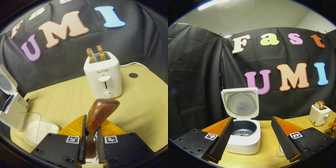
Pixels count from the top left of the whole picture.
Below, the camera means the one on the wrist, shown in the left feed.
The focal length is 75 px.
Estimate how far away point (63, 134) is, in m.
0.073
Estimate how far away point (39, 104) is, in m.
0.410
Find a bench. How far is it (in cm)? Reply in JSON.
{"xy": [153, 100], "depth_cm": 22.3}
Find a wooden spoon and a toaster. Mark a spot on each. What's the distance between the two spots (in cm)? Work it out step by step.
Wooden spoon: at (98, 116), depth ≈ 8.0 cm
Toaster: at (103, 77), depth ≈ 23.8 cm
Offset in the image plane ≈ 7.9 cm
Depth offset = 23.8 − 8.0 = 15.8 cm
Straight-line distance = √(offset in the image plane² + depth offset²) = √(7.9² + 15.8²) = 17.7 cm
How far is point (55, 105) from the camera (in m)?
0.364
